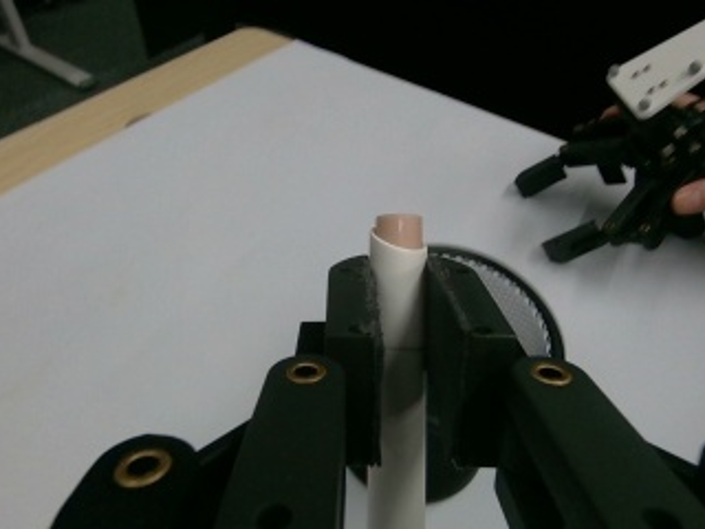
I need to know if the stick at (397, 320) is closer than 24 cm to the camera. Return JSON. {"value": true}
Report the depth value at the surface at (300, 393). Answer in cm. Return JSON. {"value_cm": 6.7}
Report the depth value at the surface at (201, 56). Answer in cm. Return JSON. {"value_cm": 57.7}
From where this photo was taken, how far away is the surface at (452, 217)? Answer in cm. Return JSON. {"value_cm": 39.0}
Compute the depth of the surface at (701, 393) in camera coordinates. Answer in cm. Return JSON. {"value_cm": 29.9}
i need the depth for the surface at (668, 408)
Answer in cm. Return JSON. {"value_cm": 29.0}
